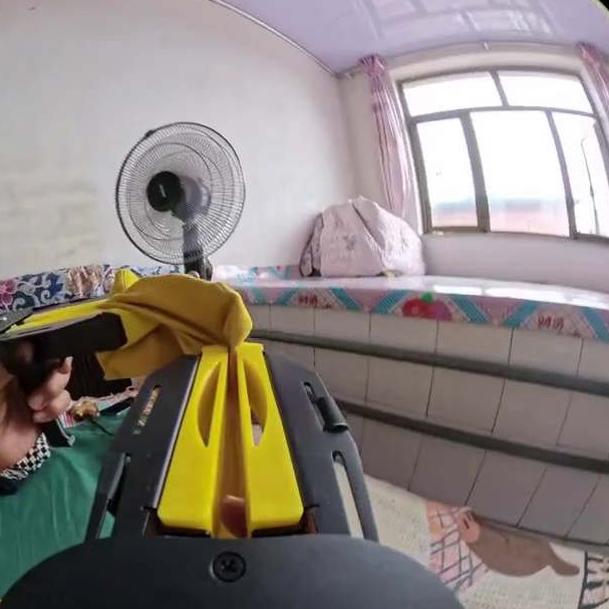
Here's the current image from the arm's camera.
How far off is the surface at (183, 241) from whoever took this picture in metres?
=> The distance between the camera and the surface at (183, 241) comes out to 1.21 metres.
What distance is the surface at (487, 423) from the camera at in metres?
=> Along the camera's viewing axis, the surface at (487, 423) is 0.98 metres out.
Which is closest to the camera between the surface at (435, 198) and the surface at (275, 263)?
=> Between the surface at (435, 198) and the surface at (275, 263), the lens is nearest to the surface at (275, 263).
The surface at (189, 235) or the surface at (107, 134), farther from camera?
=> Looking at the surface at (189, 235) and the surface at (107, 134), the one further back is the surface at (107, 134).
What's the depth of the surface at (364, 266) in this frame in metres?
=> The depth at the surface at (364, 266) is 2.48 metres.
